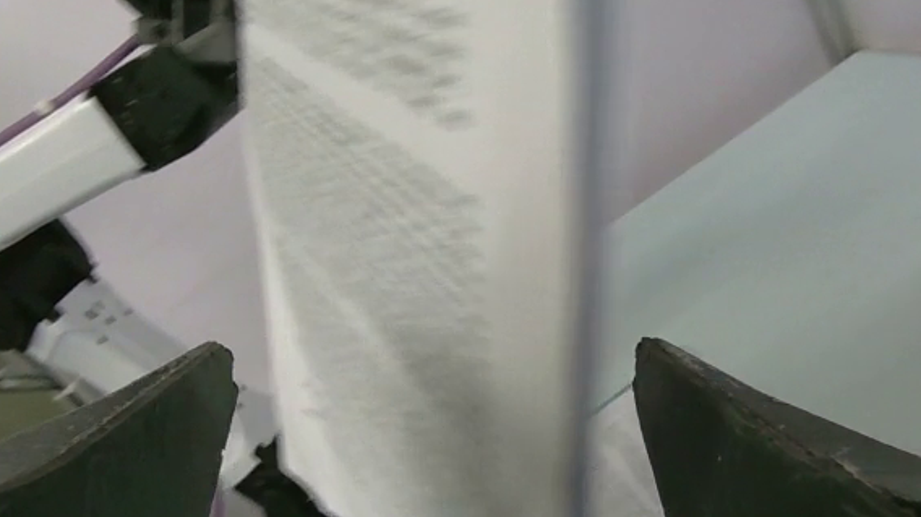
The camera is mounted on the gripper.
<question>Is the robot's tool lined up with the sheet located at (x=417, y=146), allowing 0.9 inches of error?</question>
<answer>no</answer>
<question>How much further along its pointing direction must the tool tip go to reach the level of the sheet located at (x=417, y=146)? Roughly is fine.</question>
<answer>Approximately 0.02 metres.</answer>
